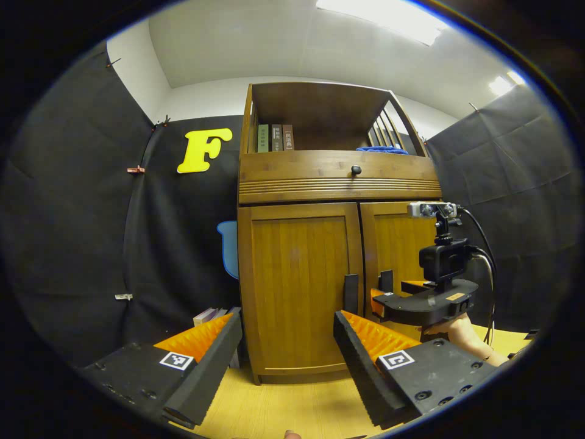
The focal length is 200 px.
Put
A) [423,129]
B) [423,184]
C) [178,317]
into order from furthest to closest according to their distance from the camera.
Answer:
[423,129]
[178,317]
[423,184]

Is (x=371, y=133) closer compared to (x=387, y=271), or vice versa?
(x=387, y=271)

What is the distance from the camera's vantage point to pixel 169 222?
2.690 ft

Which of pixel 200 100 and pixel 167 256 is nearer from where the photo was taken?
pixel 167 256

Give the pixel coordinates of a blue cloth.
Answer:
[382, 149]

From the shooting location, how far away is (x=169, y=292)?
0.759 m

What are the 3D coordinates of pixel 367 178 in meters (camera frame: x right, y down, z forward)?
(0.193, -0.119, 0.468)

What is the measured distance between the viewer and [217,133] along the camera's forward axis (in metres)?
0.956

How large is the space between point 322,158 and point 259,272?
357 mm

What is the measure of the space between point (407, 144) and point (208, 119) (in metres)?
1.295

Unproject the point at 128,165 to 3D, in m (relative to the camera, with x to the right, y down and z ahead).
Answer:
(-0.847, -0.324, 0.708)

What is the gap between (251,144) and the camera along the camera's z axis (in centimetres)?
60.9

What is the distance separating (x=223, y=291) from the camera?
0.826 m

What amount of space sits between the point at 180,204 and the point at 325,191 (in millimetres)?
740

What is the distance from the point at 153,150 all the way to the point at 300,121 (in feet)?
2.791

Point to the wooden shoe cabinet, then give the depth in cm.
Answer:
(336, 183), 46.4 cm

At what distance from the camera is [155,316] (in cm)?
69.1

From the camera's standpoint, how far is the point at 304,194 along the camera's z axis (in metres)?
0.457

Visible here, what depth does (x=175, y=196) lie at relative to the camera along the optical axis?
0.847 metres
